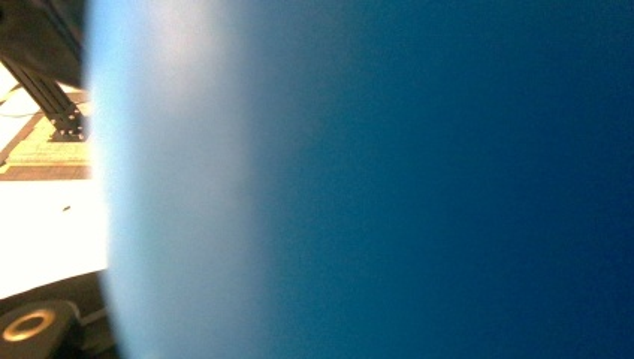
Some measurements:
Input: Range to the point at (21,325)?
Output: 2.4 inches
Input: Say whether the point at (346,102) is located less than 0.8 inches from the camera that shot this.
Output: no
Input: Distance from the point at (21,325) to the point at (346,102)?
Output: 2.9 inches
